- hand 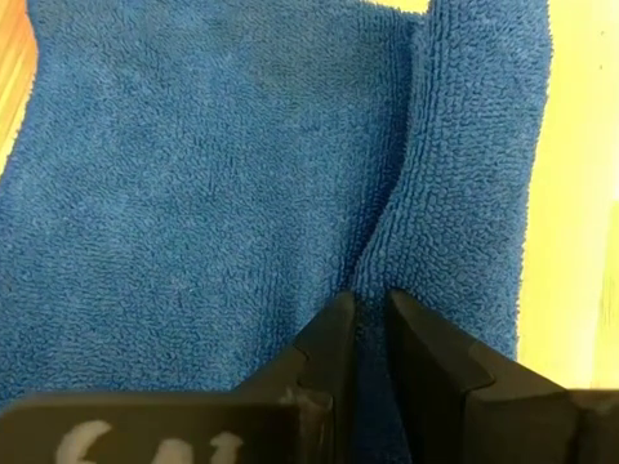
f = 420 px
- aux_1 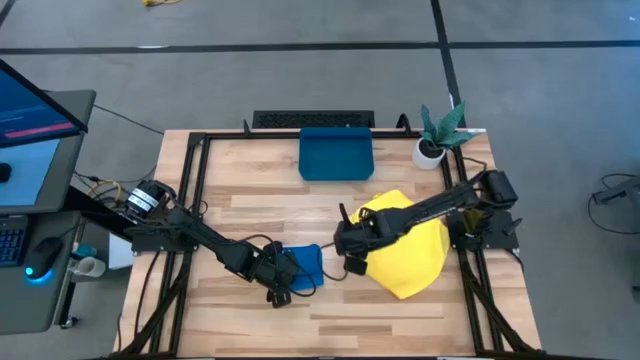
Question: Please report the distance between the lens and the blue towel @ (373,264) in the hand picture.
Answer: about 0.102 m

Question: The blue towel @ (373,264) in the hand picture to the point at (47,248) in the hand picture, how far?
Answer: about 0.081 m

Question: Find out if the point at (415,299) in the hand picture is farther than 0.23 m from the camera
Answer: no

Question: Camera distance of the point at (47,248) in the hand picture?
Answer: about 0.106 m

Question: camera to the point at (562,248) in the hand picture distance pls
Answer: about 0.116 m

